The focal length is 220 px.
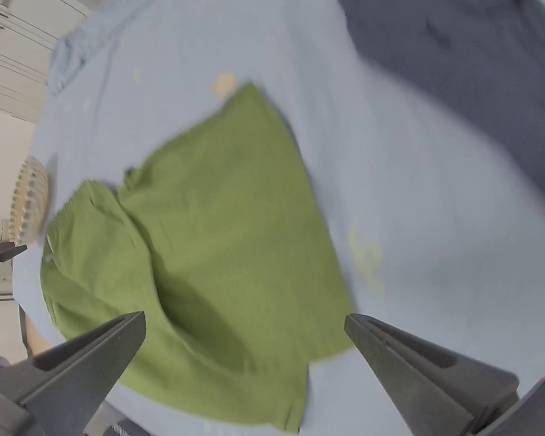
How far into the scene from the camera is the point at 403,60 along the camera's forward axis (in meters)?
0.143

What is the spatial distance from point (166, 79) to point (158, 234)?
9.10 inches

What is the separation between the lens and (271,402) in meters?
0.152

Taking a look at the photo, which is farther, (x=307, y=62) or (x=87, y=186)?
(x=87, y=186)

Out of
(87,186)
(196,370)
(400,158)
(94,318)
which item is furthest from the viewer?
(87,186)

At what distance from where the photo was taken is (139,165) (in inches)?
10.18

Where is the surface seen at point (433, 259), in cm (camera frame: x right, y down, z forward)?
(11.5, 2.9, 13.9)

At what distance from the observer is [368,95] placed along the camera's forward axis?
0.543 feet

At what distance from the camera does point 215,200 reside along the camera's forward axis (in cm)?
20.1

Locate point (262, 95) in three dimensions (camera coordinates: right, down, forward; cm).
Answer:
(-0.7, -11.8, 19.5)

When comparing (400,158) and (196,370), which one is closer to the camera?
(400,158)

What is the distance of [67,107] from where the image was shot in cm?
46.2

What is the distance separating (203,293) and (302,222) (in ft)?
0.374

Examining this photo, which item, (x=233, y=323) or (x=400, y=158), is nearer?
(x=400, y=158)

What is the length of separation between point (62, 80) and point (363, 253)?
1114 mm

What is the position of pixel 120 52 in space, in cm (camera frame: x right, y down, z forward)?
(-34.3, -39.3, 35.6)

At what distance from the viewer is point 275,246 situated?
17.8 cm

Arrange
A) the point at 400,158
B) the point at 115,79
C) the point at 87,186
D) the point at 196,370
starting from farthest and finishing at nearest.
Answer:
1. the point at 115,79
2. the point at 87,186
3. the point at 196,370
4. the point at 400,158

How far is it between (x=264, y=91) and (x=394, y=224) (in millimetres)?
171

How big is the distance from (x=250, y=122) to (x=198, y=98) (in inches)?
3.85

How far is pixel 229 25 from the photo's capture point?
23.4 centimetres

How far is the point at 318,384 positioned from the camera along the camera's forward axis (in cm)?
15.2

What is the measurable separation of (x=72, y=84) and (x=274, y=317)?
3.110 ft
